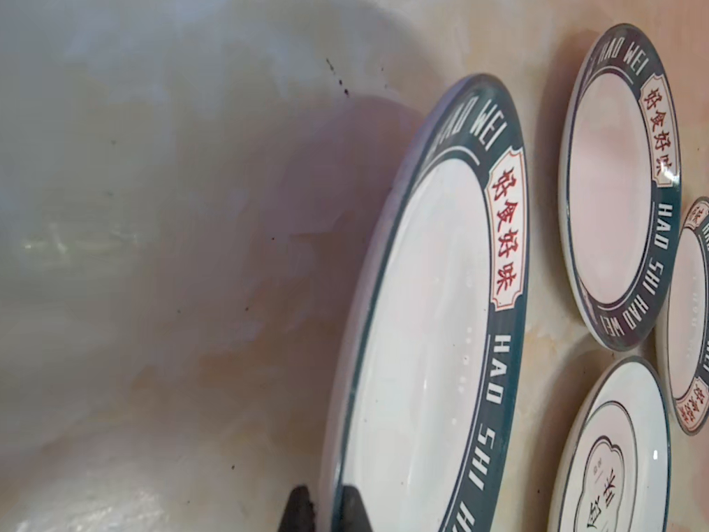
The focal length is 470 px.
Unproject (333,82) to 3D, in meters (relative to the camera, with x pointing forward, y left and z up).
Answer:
(0.154, 0.008, 0.058)

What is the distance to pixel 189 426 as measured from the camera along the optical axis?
0.130 m

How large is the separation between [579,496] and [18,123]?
32.6 centimetres

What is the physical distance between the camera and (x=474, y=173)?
0.162 meters

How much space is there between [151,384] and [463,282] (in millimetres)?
113

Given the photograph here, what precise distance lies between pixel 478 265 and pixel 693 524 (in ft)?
1.569

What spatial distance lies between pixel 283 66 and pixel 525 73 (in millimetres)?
150

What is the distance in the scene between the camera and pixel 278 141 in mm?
141

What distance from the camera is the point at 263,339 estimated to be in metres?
0.143

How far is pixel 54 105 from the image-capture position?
10.0 centimetres

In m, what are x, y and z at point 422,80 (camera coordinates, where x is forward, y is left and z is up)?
(0.185, -0.026, 0.070)

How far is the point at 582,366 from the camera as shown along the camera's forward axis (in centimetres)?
30.5

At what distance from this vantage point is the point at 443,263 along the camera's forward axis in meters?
0.165

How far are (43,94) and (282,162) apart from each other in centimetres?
6.5

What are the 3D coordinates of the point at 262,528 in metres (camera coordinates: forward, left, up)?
(0.148, 0.029, -0.076)

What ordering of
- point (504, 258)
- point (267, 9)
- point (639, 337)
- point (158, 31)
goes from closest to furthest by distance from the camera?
1. point (158, 31)
2. point (267, 9)
3. point (504, 258)
4. point (639, 337)

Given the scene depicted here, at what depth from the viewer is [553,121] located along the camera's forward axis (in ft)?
0.854

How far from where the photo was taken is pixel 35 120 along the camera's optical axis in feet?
0.322

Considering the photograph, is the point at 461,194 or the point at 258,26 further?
the point at 461,194

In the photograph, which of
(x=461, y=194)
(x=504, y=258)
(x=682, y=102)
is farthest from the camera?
(x=682, y=102)

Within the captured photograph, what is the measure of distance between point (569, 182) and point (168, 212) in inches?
7.93

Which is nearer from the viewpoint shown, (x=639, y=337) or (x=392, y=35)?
(x=392, y=35)
